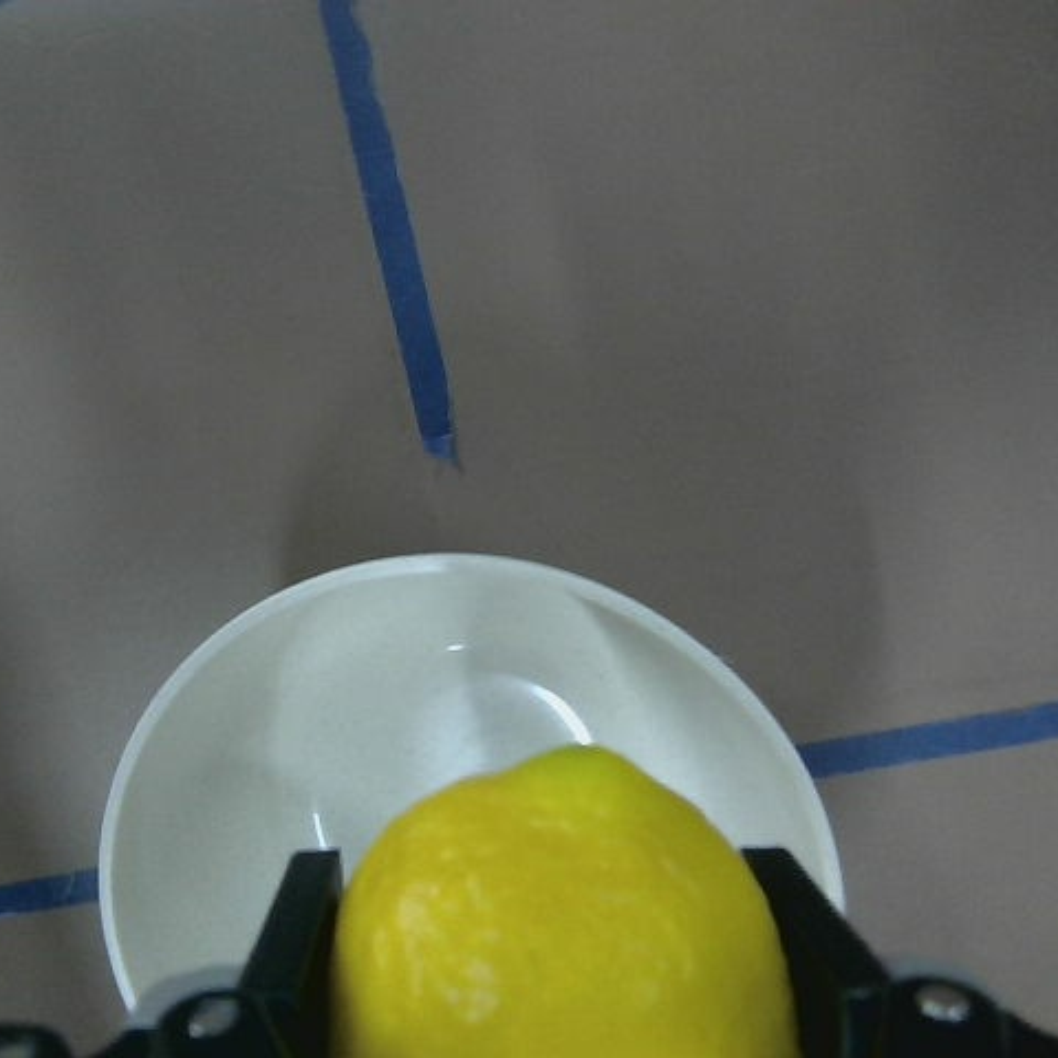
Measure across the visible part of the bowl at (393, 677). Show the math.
Real span ≈ 13.6 cm
Opposite edges: (107, 805), (769, 710)
Span in the image = √((769 − 107)² + (805 − 710)²) = 669 px
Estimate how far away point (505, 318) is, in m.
0.26
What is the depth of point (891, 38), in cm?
23.3
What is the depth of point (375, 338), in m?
0.26
